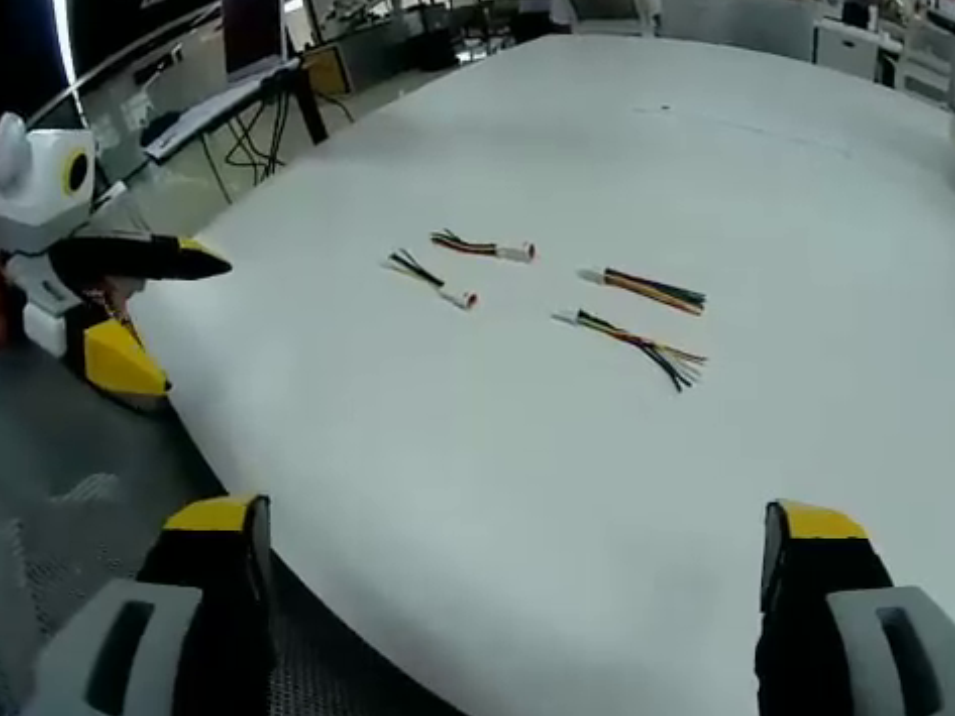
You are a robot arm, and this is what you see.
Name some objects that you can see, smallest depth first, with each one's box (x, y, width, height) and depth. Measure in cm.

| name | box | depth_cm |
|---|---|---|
| multicolored wire connector | [553, 309, 154, 84] | 21.6 |
| multicolored wire connector | [581, 268, 124, 47] | 24.7 |
| multicolored wire connector | [386, 250, 93, 61] | 32.5 |
| multicolored wire connector | [430, 228, 107, 34] | 33.5 |

